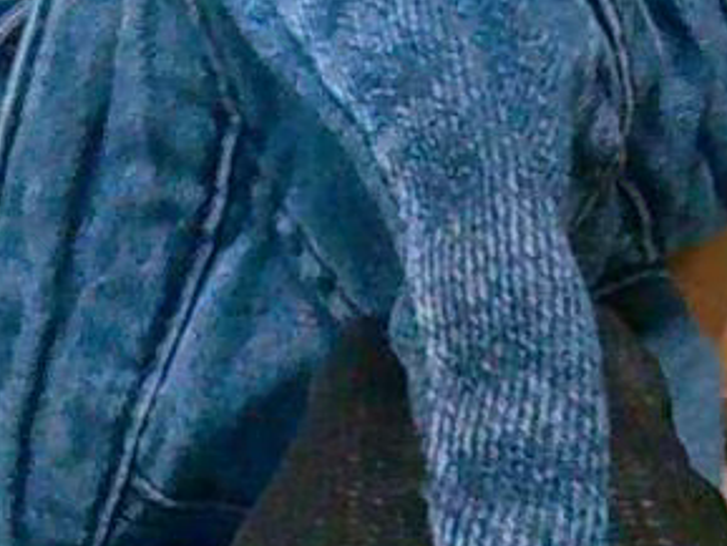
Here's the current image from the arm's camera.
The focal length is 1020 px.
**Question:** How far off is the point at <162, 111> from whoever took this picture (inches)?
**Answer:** Approximately 4.4 in.

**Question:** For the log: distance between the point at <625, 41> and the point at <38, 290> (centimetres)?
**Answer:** Somewhere around 7.6 cm.

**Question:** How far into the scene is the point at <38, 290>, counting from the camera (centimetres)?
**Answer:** The camera is 12.7 cm from the point at <38, 290>.

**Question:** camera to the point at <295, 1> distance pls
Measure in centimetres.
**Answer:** I'd say 8.2 cm.

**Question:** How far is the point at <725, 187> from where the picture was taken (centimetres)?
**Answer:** 12.9 cm or so.

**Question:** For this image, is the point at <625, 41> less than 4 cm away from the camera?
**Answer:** No.

